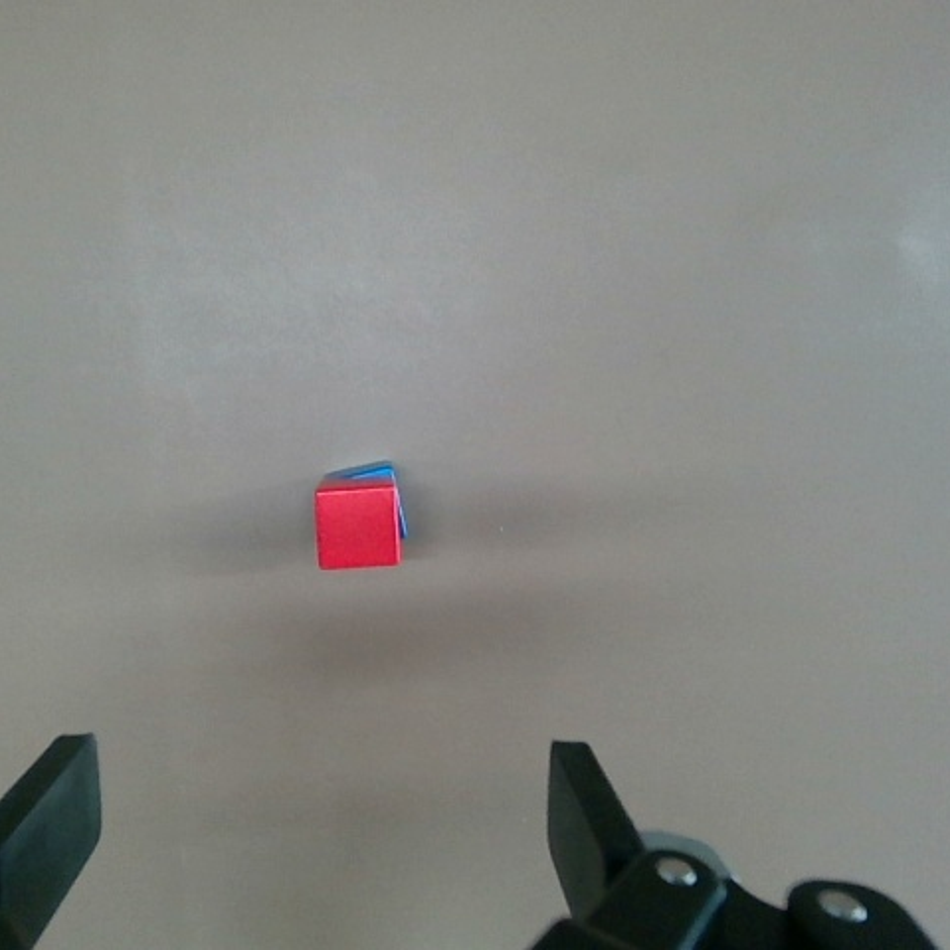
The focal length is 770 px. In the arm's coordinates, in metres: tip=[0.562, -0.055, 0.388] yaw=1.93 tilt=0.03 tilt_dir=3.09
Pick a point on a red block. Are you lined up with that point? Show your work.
Red block: at (357, 513)
Where the gripper would land: (352, 534)
Error right in the image ≈ 0.002 m
Error up in the image ≈ 0.012 m
Image right, in the arm's axes = (cos(yaw), sin(yaw)) = (cos(1.93), sin(1.93)) = (-0.352, 0.936)
Image up, in the arm's axes = (-sin(yaw), cos(yaw)) = (-0.936, -0.352)
Move = error right * image right + error up * image up = 0.002 * (-0.352, 0.936) + 0.012 * (-0.936, -0.352) = (-0.012, -0.002) m
Target = tip + move = (0.562, -0.055) + (-0.012, -0.002) = (0.550, -0.057) m
Distance to move = sqrt((-0.012)^2 + (-0.002)^2) = 0.012 m
Lined up (within 0.02 m)? 0.012 < 0.02, so yes
